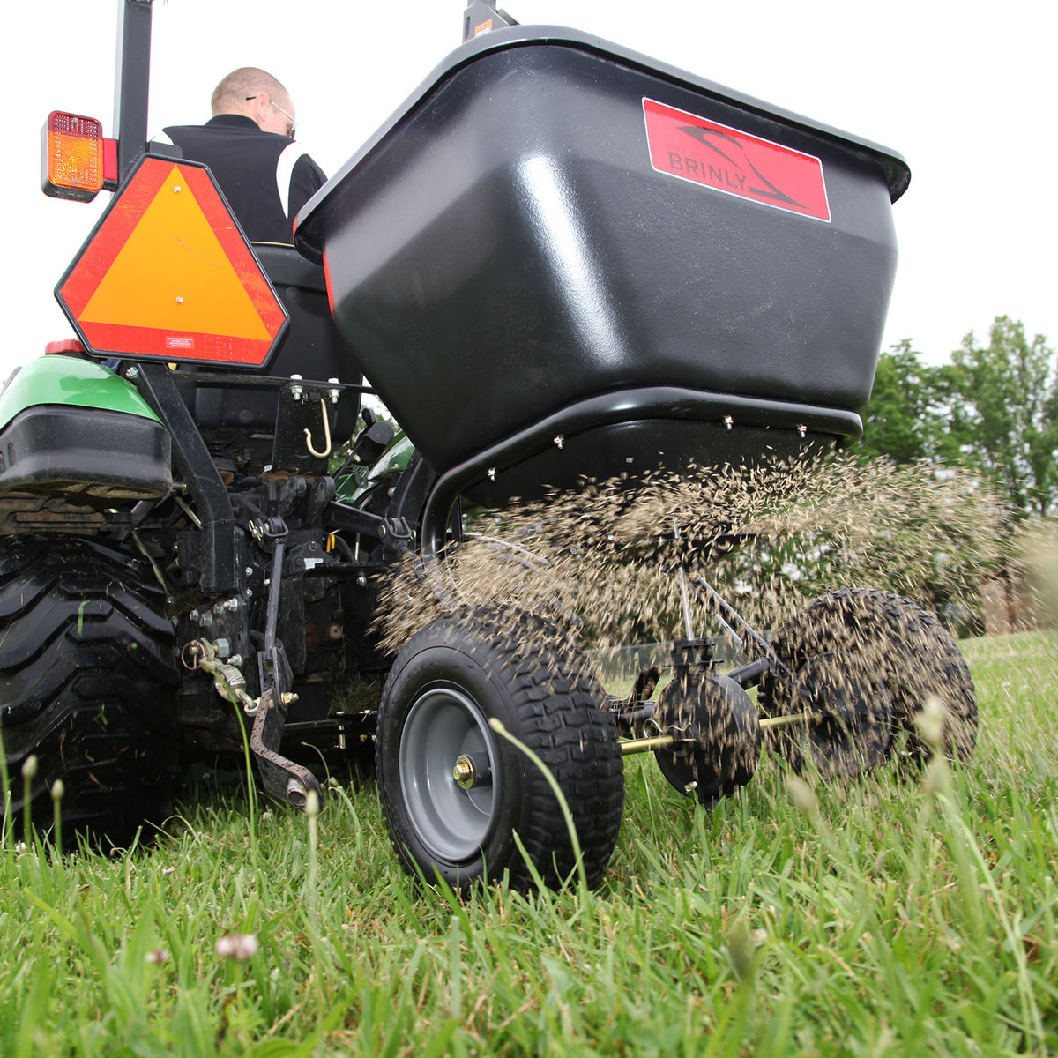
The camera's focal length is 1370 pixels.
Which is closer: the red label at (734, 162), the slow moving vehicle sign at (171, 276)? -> the red label
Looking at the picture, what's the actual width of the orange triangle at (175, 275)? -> 0.30 m
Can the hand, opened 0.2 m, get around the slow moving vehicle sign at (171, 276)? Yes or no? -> no
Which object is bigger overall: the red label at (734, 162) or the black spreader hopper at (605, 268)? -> the black spreader hopper
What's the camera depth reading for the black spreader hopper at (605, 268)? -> 1.83 m
